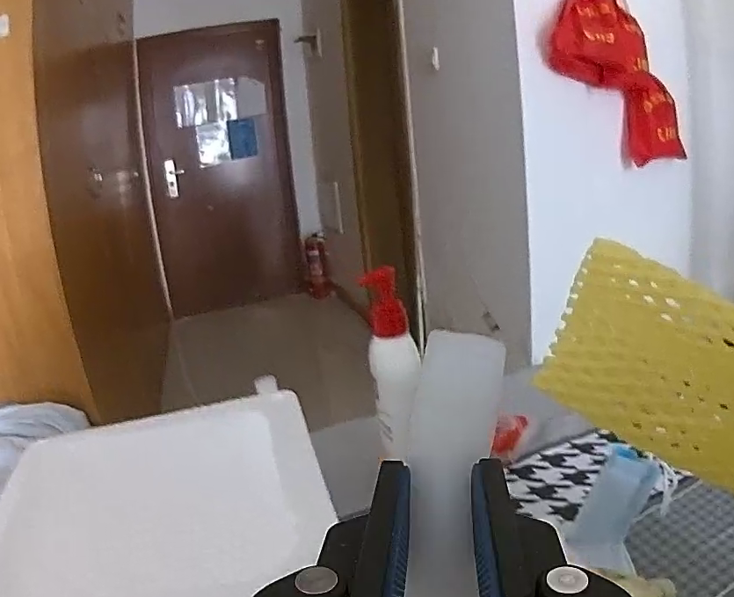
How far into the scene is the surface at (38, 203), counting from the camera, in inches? 46.0 in
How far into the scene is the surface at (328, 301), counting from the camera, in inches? 148.4 in
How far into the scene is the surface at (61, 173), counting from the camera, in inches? 53.0 in
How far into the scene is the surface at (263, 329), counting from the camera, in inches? 131.3 in
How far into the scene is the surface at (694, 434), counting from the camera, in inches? 6.7 in
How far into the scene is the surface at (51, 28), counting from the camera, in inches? 48.2 in
